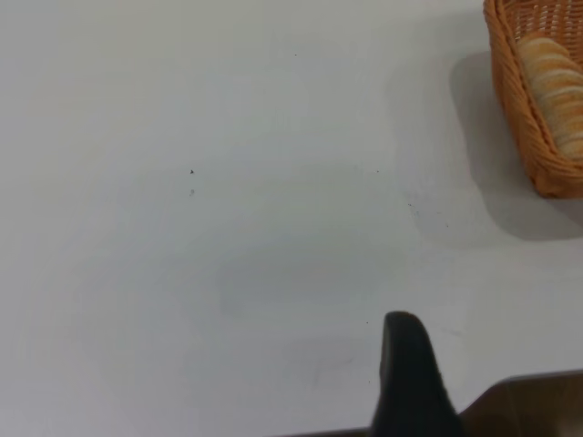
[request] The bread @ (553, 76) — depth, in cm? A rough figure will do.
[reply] 46 cm
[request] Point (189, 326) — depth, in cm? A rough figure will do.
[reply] 42 cm
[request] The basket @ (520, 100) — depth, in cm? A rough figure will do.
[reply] 42 cm
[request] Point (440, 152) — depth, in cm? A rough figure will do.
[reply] 50 cm
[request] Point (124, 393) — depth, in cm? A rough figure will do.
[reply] 40 cm
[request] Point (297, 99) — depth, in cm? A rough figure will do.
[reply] 53 cm
